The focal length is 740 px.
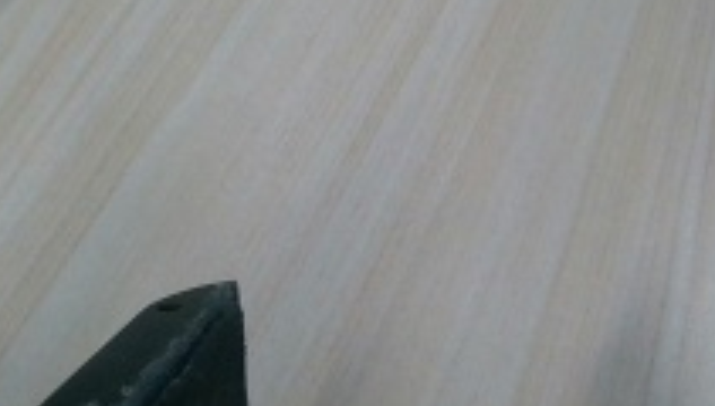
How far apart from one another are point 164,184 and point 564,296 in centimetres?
7.8

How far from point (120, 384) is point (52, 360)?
6.6 cm

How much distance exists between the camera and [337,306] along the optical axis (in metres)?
0.13

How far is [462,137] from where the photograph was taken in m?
0.15

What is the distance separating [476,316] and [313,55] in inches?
2.64

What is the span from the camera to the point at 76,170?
0.484ft

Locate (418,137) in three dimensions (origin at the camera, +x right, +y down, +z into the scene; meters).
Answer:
(0.013, -0.013, 0.150)

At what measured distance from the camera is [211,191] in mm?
145

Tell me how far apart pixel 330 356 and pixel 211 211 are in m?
0.04

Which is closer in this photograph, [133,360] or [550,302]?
[133,360]

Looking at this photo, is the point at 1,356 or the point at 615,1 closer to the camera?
the point at 1,356

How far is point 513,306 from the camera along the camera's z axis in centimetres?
13.0

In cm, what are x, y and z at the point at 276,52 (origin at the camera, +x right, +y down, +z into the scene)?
(-1.6, -3.1, 16.2)

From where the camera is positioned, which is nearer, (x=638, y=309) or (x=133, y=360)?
(x=133, y=360)

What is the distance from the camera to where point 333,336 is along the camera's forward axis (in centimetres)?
12.8

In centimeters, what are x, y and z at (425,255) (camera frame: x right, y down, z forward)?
(1.3, 1.0, 13.6)

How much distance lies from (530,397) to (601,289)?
2.6 centimetres

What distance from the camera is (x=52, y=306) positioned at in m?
0.13

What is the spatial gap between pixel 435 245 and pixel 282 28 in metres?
0.06

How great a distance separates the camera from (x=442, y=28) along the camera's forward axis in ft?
0.54

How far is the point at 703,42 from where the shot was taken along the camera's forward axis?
0.16 meters

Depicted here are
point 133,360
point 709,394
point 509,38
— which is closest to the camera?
point 133,360

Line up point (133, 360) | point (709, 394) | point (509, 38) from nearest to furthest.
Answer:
point (133, 360) < point (709, 394) < point (509, 38)
